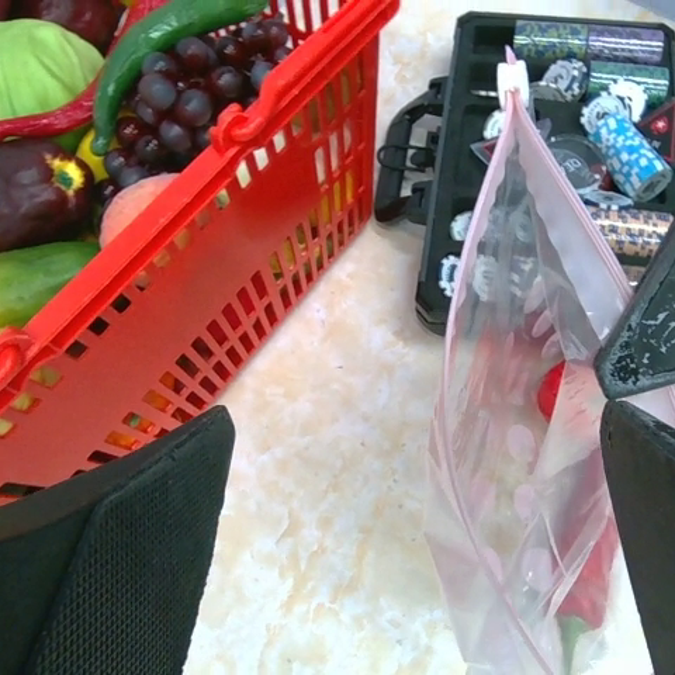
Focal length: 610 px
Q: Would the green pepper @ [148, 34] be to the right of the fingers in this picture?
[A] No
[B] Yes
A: [A] No
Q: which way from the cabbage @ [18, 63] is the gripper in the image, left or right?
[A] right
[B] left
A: [A] right
